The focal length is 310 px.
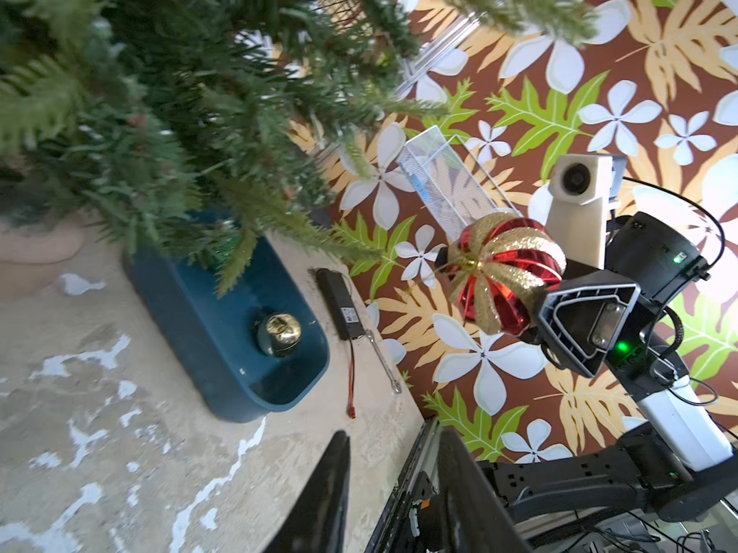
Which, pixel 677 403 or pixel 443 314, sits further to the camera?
pixel 443 314

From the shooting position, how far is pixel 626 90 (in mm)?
607

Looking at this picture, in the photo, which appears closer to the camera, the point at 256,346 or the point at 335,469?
the point at 335,469

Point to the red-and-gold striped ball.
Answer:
(504, 268)

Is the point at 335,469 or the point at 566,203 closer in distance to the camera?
the point at 335,469

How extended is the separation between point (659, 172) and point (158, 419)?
89.7cm

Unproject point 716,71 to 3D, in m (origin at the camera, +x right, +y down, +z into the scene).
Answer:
(0.687, -0.380, 0.548)

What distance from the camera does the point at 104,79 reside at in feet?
0.412

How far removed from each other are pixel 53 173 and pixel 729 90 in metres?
0.975

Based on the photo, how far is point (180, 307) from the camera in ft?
1.013

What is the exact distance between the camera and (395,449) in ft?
1.864

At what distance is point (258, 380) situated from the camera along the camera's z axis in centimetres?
39.9

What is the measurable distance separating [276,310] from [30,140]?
1.177ft

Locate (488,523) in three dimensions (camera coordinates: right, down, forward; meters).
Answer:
(0.024, 0.045, 0.059)

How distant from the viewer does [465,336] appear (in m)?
0.755

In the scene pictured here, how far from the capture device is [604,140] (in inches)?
24.60

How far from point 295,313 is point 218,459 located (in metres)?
0.186

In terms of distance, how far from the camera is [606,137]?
62.4 cm
